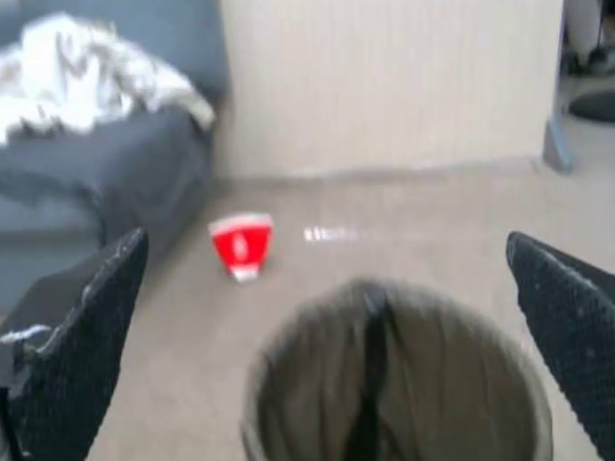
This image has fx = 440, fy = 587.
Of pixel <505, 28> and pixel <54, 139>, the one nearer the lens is pixel <54, 139>.
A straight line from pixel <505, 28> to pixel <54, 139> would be 1.36 metres long.
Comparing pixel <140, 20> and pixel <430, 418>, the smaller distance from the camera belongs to pixel <430, 418>.
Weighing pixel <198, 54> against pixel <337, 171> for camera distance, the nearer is pixel <198, 54>.
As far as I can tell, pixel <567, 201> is 1.29 metres from the camera.
